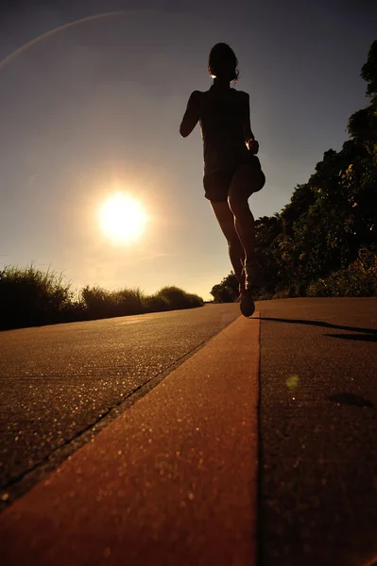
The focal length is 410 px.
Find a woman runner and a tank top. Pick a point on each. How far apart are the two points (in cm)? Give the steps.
Woman runner: at (229, 164), depth ≈ 238.4 cm
Tank top: at (223, 129), depth ≈ 245.7 cm
Offset in the image plane ≈ 23.1 cm
Depth offset = 245.7 - 238.4 = 7.3 cm
Distance = sqrt(offset in the image plane^2 + depth offset^2) = sqrt(23.1^2 + 7.3^2) = 24.2 cm
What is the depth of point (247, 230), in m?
2.274
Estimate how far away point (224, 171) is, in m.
2.405
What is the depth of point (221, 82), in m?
2.573
